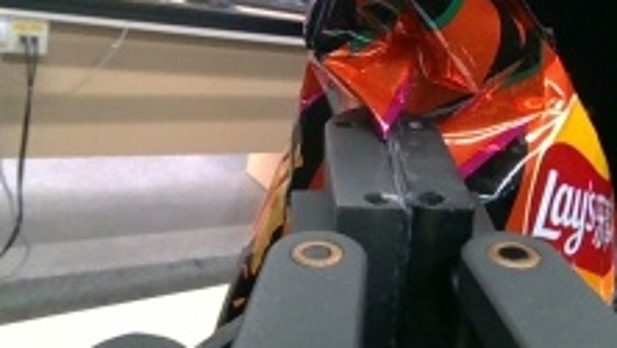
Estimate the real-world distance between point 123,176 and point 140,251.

0.53 m

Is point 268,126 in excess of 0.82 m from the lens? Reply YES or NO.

YES

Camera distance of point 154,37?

1.55 m

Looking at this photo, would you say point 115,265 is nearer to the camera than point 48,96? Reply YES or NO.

NO

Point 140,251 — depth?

1.88 m

